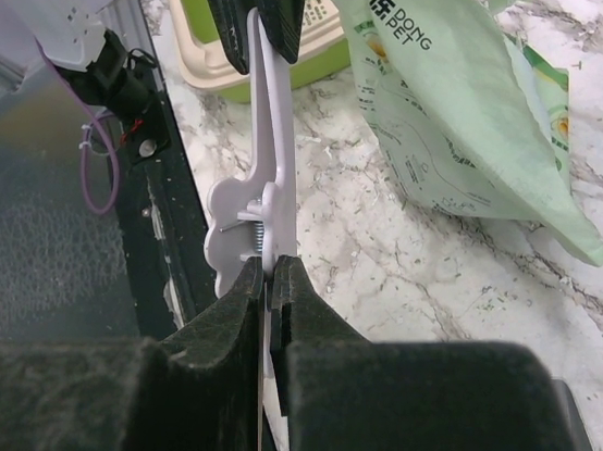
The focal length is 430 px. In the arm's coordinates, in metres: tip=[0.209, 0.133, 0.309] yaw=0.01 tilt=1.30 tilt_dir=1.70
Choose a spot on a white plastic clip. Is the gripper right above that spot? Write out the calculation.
White plastic clip: at (263, 198)
Spot straight below the gripper: (274, 264)
Offset right in the picture ≈ 0.004 m
Offset up in the picture ≈ 0.017 m
Picture right, in the arm's axes = (cos(yaw), sin(yaw)) = (cos(0.01), sin(0.01)) = (1.000, 0.010)
Picture up, in the arm's axes = (-sin(yaw), cos(yaw)) = (-0.010, 1.000)
Move = offset right · picture right + offset up · picture up = 0.004 · (1.000, 0.010) + 0.017 · (-0.010, 1.000) = (0.004, 0.017) m
Goal = tip + move = (0.209, 0.133) + (0.004, 0.017) = (0.213, 0.150) m
Distance to move = √(0.004² + 0.017²) = 0.017 m
Lined up (within 0.02 m)? 0.017 < 0.02, so yes
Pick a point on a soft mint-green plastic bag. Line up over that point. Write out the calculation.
Soft mint-green plastic bag: at (464, 107)
Spot straight below the gripper: (274, 264)
Offset right in the picture ≈ 0.078 m
Offset up in the picture ≈ 0.123 m
Picture right, in the arm's axes = (cos(yaw), sin(yaw)) = (cos(0.01), sin(0.01)) = (1.000, 0.010)
Picture up, in the arm's axes = (-sin(yaw), cos(yaw)) = (-0.010, 1.000)
Move = offset right · picture right + offset up · picture up = 0.078 · (1.000, 0.010) + 0.123 · (-0.010, 1.000) = (0.077, 0.124) m
Goal = tip + move = (0.209, 0.133) + (0.077, 0.124) = (0.286, 0.257) m
Distance to move = √(0.077² + 0.124²) = 0.146 m
Lined up to begin with (within 0.02 m)? 0.146 ≥ 0.02, so no
